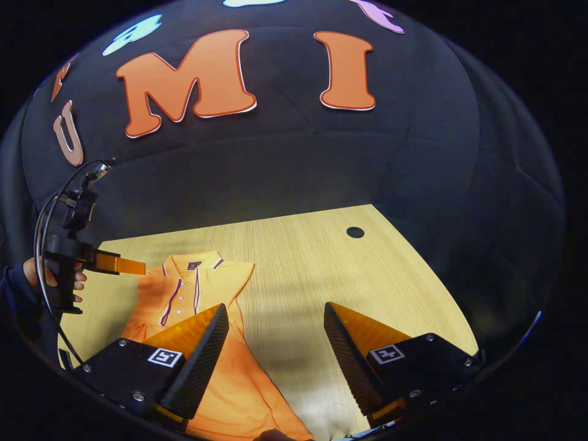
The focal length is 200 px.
**Would you say the shirt seen at (195,288) lies more than 24 inches from where the camera is?
1. No
2. Yes**
1

**The surface at (418,177) is how far from the camera?
1. 36.5 inches
2. 23.1 inches**
2

**the depth at the bare table seen at (305,270)?
1. 26.2 inches
2. 7.8 inches
3. 11.7 inches
4. 17.5 inches**
4

**From the camera, how far is the surface at (316,354)?
1. 10.4 inches
2. 6.1 inches
3. 3.6 inches
4. 17.6 inches**
1

**Give me the depth of the surface at (281,115).
1. 15.7 inches
2. 9.4 inches**
1

**Has the surface at (192,88) got more than 20 inches of space between it and the camera?
1. No
2. Yes**
1

**Please report the distance between the lens and the surface at (174,130).
1. 14.3 inches
2. 30.3 inches**
1

